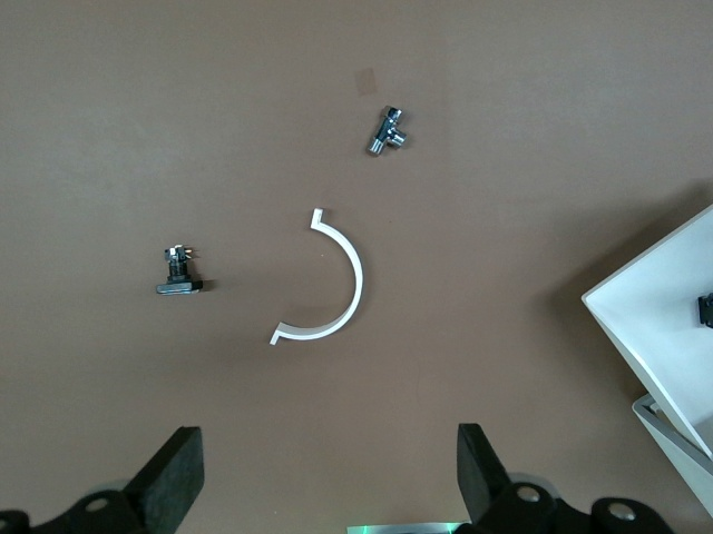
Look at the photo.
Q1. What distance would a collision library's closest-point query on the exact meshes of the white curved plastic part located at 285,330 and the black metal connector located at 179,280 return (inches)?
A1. 4

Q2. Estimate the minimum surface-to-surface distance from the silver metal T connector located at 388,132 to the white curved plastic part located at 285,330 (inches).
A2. 4

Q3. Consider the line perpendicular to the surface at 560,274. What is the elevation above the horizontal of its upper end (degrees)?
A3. 90

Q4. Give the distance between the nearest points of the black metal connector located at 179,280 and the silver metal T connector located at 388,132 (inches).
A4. 11

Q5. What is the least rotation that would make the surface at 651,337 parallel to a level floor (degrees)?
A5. 10

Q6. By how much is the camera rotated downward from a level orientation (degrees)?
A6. 78

